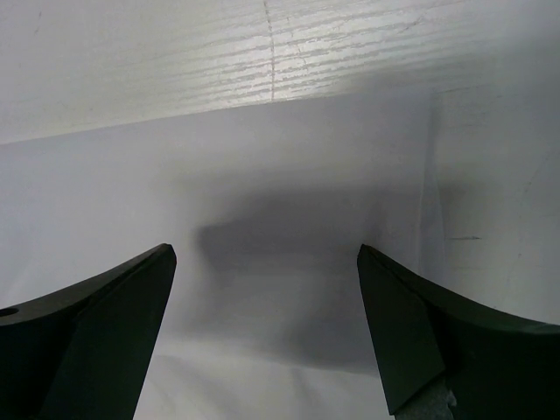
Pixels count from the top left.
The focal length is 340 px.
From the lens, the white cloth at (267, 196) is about 15.6 centimetres away.
